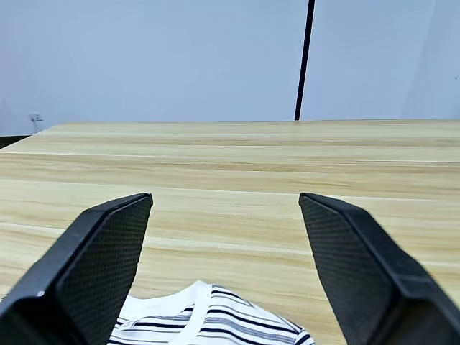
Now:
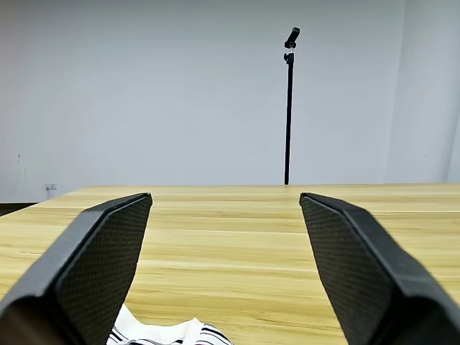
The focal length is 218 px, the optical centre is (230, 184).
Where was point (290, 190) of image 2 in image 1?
[299, 129]
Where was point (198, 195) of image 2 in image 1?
[188, 136]
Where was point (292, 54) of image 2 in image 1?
out of view
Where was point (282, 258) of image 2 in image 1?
[288, 234]
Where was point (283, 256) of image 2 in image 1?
[290, 230]
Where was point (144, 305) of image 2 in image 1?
hidden
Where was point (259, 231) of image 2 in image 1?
[261, 191]
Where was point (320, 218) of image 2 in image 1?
on the gripper
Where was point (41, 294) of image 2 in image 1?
on the gripper
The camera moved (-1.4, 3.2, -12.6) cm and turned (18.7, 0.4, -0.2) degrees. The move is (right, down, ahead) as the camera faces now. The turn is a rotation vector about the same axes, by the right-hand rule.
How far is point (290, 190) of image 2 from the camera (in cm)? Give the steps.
In image 1: (299, 129)
Lens distortion: small
With the camera's turn undone = (299, 129) rotated by (-18.7, -0.4, 0.2) degrees = (296, 202)
Disparity in y = 202 − 190 = 12 px
Pixels from centre = 202 − 184 = 18 px
Depth = (focal length × move down − pixels from centre × move ahead) / disparity = (218 × 3.2 − 18 × (-12.6)) / 12 = (697.6 − (-226.8)) / 12 = 924.4 / 12 = 77.0 cm
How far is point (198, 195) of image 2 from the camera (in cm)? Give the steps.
In image 1: (188, 136)
Lens distortion: small
With the camera's turn undone = (188, 136) rotated by (-18.7, -0.4, 0.2) degrees = (187, 208)
Disparity in y = 208 − 195 = 13 px
Pixels from centre = 208 − 184 = 24 px
Depth = (focal length × move down − pixels from centre × move ahead) / disparity = (218 × 3.2 − 24 × (-12.6)) / 13 = (697.6 − (-302.4)) / 13 = 1000 / 13 = 76.9 cm
